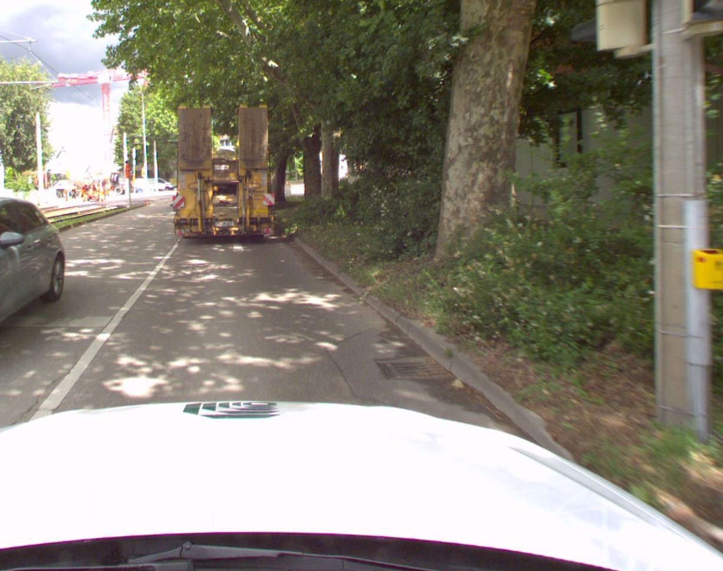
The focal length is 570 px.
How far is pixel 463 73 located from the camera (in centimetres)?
702

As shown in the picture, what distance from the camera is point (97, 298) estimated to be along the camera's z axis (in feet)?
23.7

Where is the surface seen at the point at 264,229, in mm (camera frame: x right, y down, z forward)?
(-2447, -1332, 14130)

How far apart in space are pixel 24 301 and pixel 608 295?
543 cm

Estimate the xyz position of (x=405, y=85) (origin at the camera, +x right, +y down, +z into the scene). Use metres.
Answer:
(0.59, -2.75, 8.03)

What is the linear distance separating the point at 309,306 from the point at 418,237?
8.04 feet

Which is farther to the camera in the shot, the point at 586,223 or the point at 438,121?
the point at 438,121

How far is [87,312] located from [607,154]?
43.4 ft

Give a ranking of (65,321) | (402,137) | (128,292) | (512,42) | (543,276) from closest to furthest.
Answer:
(543,276) → (65,321) → (512,42) → (128,292) → (402,137)

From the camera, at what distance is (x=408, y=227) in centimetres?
858

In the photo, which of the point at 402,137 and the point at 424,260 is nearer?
the point at 424,260

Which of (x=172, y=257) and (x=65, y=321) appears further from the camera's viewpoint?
(x=172, y=257)

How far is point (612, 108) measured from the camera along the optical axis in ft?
27.2

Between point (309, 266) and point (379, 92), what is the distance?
142 inches

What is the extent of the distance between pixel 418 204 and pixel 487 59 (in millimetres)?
2213

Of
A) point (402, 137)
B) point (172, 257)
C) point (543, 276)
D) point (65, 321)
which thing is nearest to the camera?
point (543, 276)

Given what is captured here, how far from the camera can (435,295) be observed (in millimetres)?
5146

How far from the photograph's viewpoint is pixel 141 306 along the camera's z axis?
6.87 meters

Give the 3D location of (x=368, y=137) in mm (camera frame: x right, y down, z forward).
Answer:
(85, -2255, 8897)

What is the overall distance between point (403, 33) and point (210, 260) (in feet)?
19.8

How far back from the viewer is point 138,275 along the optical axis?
892cm

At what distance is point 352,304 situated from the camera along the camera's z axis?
7.34m

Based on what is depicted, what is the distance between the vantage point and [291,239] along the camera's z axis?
15178mm
